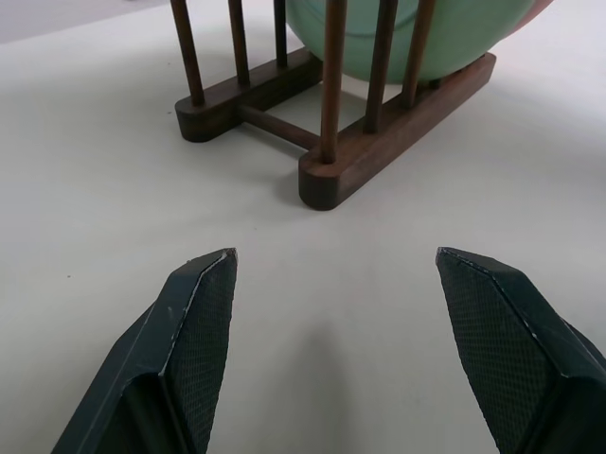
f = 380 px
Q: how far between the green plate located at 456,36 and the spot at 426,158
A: 0.066 m
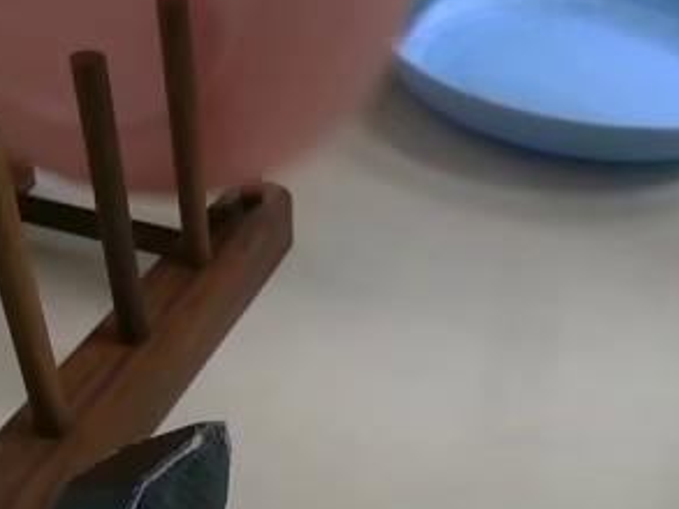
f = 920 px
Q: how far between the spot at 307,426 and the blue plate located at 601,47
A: 0.302 m
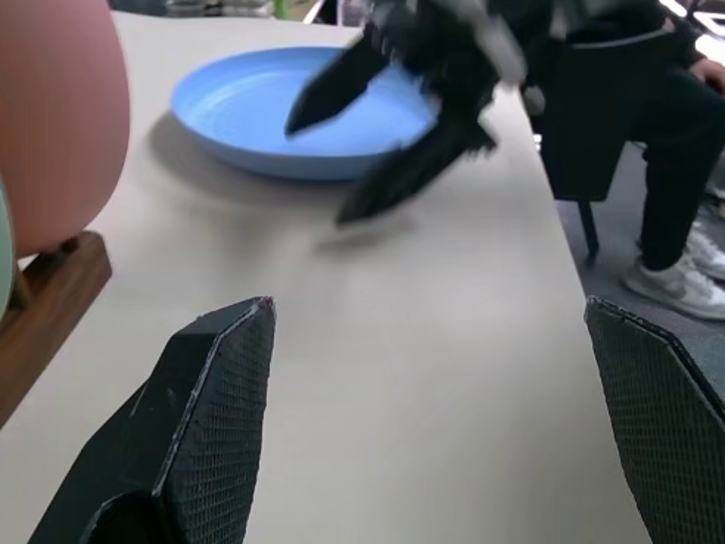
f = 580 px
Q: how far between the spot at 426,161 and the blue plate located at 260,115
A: 0.176 m
